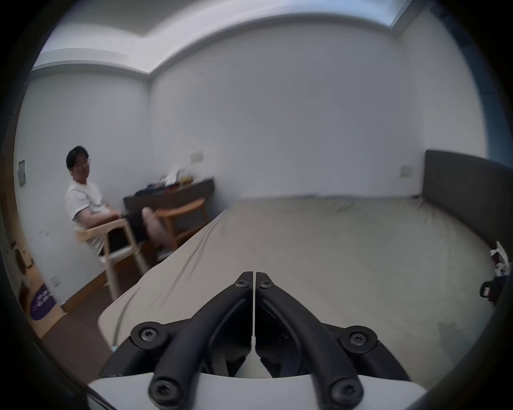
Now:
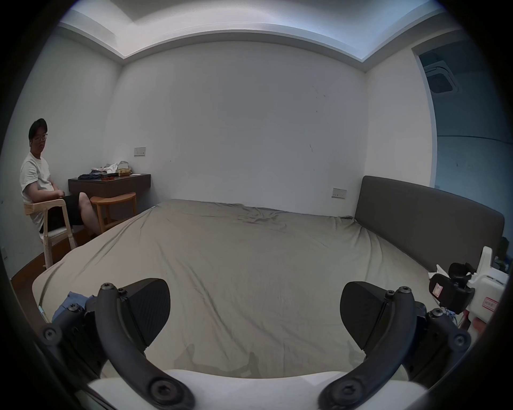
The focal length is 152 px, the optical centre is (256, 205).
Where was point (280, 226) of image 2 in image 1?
[362, 214]
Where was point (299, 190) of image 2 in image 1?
[369, 173]
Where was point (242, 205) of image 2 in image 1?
[315, 196]
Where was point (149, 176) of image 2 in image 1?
[212, 180]
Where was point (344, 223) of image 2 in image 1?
[415, 204]
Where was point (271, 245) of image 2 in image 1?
[364, 234]
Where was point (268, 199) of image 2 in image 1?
[340, 186]
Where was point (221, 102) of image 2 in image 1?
[272, 94]
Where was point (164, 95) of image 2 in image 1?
[208, 98]
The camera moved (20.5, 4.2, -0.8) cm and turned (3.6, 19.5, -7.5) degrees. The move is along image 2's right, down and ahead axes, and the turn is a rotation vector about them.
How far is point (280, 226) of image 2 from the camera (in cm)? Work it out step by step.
Match in image 1: (362, 214)
Lens distortion: too large to triangulate
Depth ≈ 107.2 cm
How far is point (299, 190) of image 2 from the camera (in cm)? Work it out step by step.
Match in image 1: (369, 173)
Lens distortion: too large to triangulate
Depth ≈ 143.4 cm
